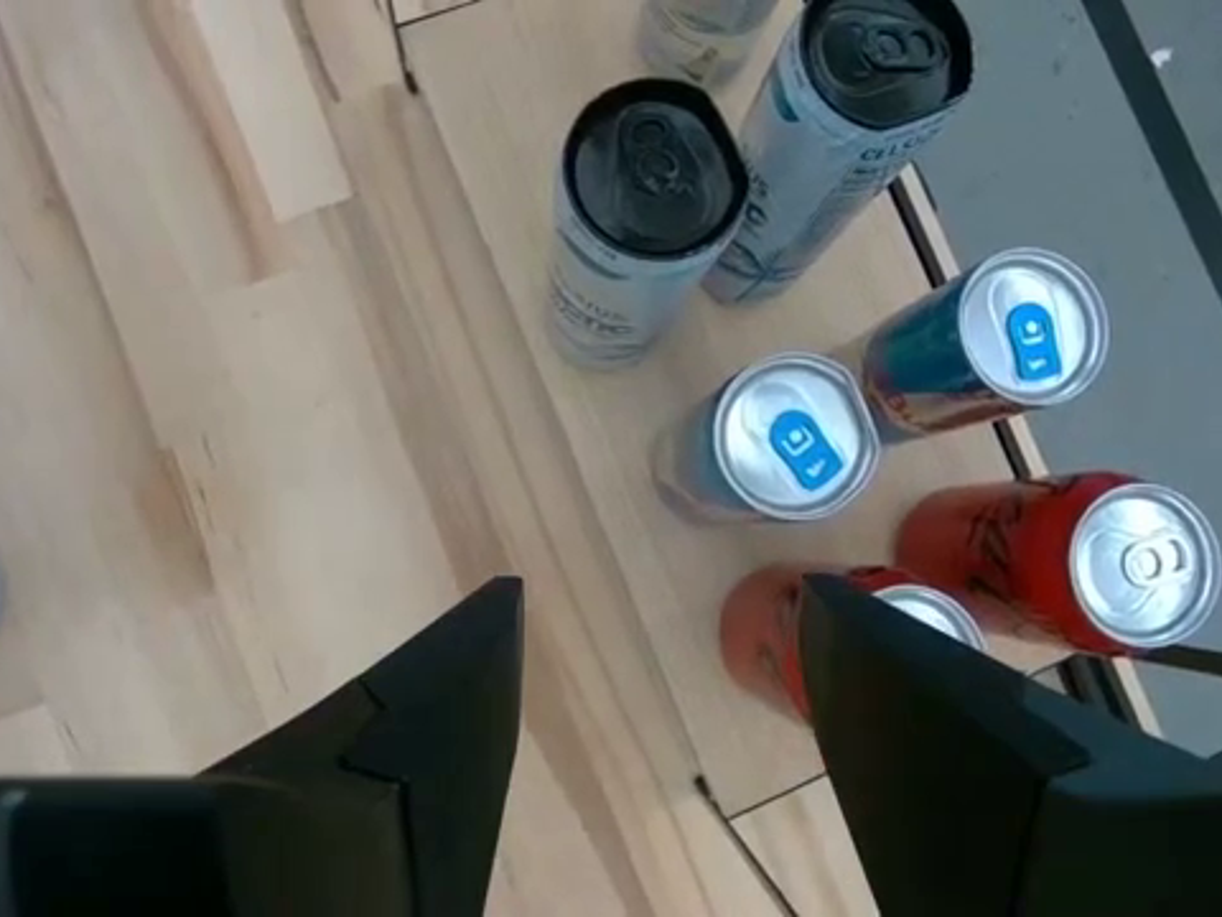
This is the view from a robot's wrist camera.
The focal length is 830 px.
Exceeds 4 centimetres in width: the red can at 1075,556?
Yes.
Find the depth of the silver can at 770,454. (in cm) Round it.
26 centimetres.
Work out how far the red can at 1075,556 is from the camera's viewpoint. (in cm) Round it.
27 centimetres.
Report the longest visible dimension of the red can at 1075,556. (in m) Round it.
0.13 metres.
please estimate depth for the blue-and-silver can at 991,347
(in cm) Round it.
27 centimetres.
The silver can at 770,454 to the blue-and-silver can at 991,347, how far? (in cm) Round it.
8 centimetres.
